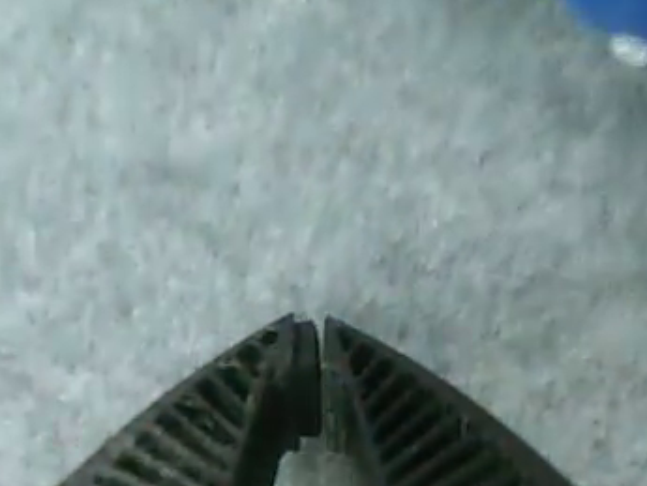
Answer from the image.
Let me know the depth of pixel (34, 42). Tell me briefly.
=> The range from the camera to pixel (34, 42) is 123 mm.
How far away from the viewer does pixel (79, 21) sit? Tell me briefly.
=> In this image, the depth of pixel (79, 21) is roughly 124 mm.
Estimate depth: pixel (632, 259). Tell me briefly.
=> Pixel (632, 259) sits 127 mm from the camera.
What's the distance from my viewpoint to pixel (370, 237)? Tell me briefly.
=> From the lens, pixel (370, 237) is about 126 mm away.
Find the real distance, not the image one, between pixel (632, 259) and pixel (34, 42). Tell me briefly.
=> Pixel (632, 259) and pixel (34, 42) sit about 93 mm from each other.
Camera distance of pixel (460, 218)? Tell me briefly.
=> The camera sees pixel (460, 218) at a depth of 126 mm.
